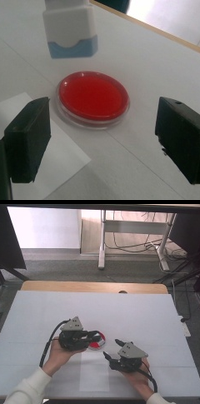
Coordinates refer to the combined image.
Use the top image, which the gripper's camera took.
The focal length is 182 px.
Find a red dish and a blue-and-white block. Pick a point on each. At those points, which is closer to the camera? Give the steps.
Red dish: at (92, 97), depth ≈ 19.1 cm
Blue-and-white block: at (71, 32), depth ≈ 7.9 cm
Depths: 7.9 < 19.1
Answer: blue-and-white block
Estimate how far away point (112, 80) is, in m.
0.21
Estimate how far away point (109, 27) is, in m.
0.38
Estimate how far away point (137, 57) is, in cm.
30.0
